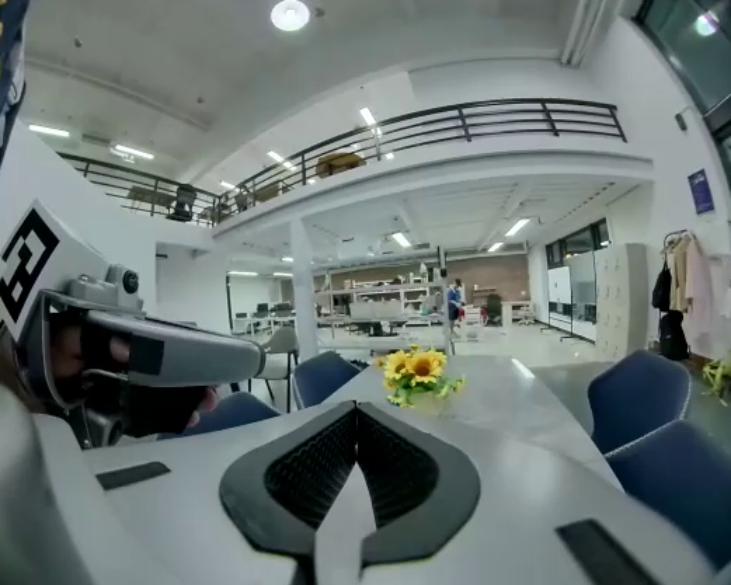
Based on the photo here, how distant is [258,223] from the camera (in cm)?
342.8

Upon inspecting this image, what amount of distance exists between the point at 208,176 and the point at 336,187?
17.126 ft

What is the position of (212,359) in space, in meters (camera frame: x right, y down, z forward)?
(-0.072, 0.032, 0.083)

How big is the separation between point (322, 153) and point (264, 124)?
77.95 inches

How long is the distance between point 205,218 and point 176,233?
3.568ft

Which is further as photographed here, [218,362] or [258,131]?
[258,131]

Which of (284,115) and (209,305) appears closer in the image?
(284,115)

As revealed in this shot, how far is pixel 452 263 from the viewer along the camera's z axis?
6638 millimetres

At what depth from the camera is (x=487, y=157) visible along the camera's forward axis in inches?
86.30

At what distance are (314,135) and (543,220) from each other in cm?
586.6

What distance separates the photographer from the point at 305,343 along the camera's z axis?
317.6 cm

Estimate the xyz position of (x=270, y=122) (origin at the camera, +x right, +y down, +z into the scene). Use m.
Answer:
(-2.033, -3.735, 3.664)

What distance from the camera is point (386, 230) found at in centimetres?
464.1

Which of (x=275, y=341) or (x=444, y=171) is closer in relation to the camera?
(x=275, y=341)

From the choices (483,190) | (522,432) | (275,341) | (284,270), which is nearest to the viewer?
(522,432)

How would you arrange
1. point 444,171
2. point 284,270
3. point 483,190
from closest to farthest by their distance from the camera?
point 444,171
point 483,190
point 284,270

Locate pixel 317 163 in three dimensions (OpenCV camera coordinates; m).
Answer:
(-0.786, -2.190, 3.221)

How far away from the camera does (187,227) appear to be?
11.009 ft

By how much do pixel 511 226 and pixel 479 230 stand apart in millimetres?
921

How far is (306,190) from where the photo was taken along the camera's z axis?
293.9cm

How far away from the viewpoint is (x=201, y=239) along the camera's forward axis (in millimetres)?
3690

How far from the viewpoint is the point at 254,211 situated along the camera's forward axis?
334.0 cm

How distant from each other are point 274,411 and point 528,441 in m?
0.652
